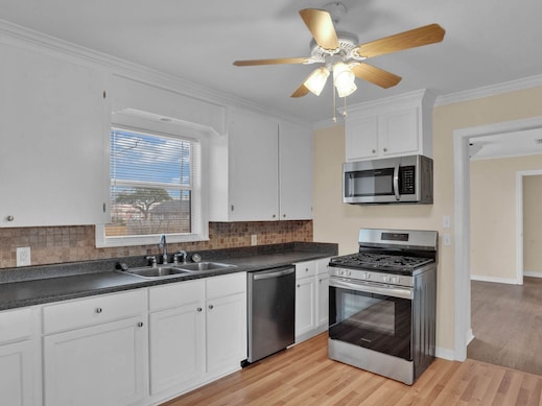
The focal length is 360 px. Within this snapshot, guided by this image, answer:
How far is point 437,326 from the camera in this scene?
3388mm

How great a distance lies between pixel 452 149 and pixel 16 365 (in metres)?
3.65

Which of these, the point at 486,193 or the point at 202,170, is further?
the point at 486,193

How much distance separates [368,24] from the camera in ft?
6.75

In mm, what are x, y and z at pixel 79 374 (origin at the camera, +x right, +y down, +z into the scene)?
(-1108, 992, 2046)

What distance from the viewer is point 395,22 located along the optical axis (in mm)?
2038

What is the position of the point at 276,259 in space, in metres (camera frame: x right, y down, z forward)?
(0.05, 0.56, 3.54)

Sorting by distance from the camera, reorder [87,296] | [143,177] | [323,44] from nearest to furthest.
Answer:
1. [323,44]
2. [87,296]
3. [143,177]

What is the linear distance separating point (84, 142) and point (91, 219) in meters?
0.52

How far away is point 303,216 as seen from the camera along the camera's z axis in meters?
4.25

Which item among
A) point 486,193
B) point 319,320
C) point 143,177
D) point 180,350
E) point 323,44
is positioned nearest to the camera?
point 323,44

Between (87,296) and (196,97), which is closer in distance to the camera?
(87,296)

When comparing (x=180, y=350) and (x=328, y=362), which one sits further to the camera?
(x=328, y=362)

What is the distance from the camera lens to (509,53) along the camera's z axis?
2.47 metres

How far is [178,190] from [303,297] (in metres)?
1.64

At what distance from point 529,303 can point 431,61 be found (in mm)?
4439

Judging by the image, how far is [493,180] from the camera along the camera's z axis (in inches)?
273

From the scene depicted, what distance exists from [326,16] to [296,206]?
2.77m

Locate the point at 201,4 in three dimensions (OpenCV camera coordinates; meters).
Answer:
(-0.37, -1.04, 1.86)

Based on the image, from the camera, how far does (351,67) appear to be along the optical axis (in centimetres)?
203

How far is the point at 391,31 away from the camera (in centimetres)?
215

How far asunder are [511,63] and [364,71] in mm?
1360

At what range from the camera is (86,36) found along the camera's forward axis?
7.16ft
